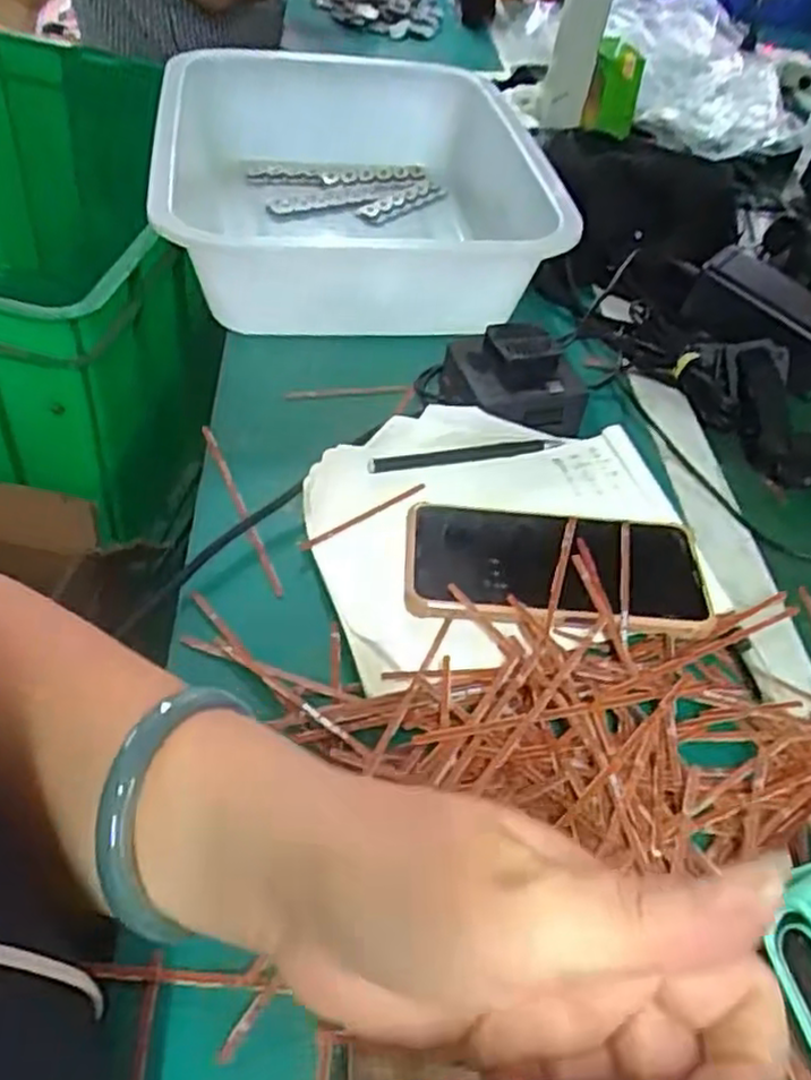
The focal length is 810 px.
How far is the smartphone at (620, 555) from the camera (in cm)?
44.0
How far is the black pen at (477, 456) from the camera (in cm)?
50.2
